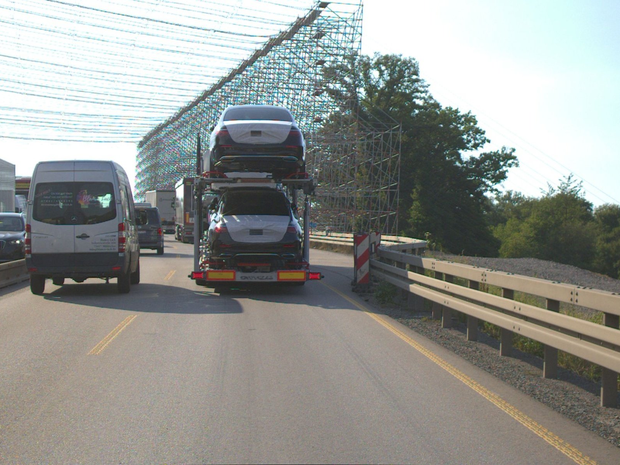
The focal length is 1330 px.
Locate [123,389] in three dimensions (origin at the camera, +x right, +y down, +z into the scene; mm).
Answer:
(-1656, 1383, 11764)

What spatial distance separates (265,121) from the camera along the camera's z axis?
25.3 m

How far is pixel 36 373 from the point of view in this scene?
13.0 metres

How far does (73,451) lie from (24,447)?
0.35 m

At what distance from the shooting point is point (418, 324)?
63.8 feet

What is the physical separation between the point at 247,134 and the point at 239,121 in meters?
0.56

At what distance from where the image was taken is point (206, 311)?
2148 cm

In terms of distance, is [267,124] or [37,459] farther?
[267,124]

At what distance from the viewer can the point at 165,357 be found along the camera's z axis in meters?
14.6

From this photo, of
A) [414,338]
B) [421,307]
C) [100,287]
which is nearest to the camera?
[414,338]

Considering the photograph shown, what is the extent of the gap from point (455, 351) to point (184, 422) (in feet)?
19.6

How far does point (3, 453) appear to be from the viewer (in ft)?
28.2

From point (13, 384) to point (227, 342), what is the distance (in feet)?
14.9

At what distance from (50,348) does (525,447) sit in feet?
26.0

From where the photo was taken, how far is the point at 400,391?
11.8 meters

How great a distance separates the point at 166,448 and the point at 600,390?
5191 mm

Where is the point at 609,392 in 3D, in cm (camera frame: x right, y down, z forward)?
(270, 143, 1200)

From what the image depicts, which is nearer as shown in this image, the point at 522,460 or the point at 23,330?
the point at 522,460

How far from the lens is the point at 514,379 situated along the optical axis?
42.5 ft

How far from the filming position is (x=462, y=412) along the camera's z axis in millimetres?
10522

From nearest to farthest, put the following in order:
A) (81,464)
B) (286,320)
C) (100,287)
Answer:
(81,464), (286,320), (100,287)

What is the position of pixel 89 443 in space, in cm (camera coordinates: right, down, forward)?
(-148, 141, 890)
